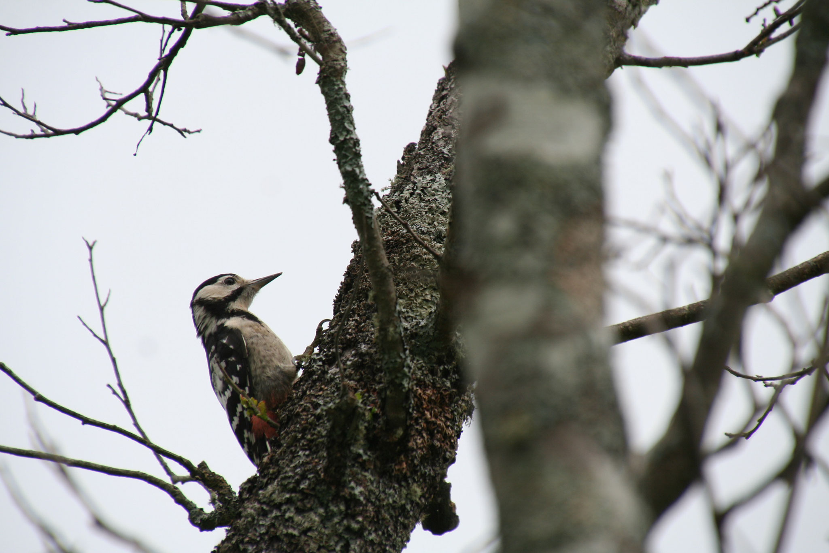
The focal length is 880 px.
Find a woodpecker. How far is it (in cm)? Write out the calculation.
Location: (243, 355)
Edges: (221, 274), (266, 453)
Apparent size = sqrt((266 - 221)**2 + (453 - 274)**2) = 185 px
True size ~ 17.5 cm
Distance from the camera = focal length * true size / apparent size = 880 * 17.5 / 185 = 83.2 cm
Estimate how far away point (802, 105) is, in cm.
33.6
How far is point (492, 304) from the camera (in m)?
0.33
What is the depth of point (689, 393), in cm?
32.1
